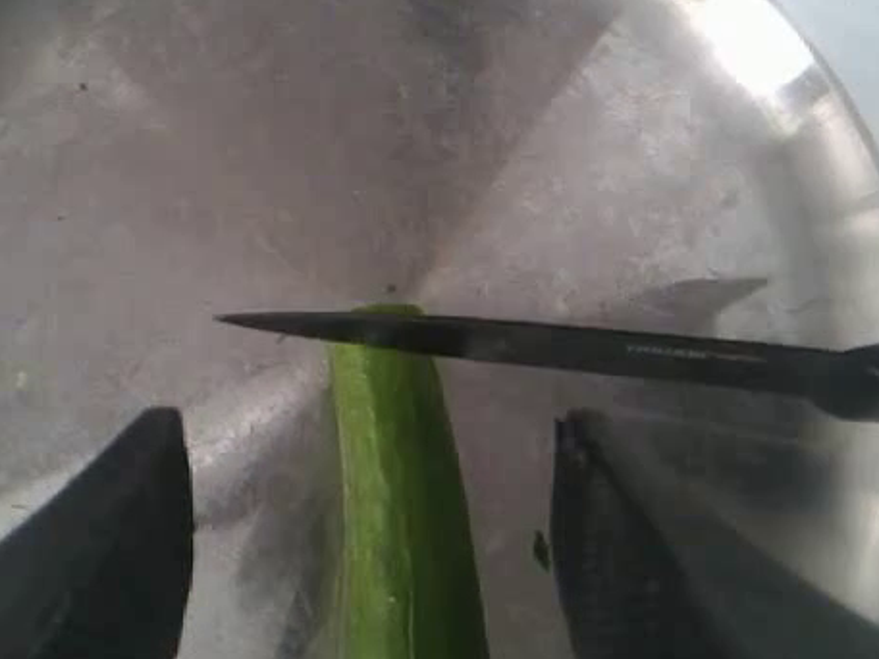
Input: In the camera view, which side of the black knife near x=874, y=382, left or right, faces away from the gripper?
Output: Right.
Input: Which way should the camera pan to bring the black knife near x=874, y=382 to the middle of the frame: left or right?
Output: Right.
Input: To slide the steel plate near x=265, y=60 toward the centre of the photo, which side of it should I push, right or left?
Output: Left.
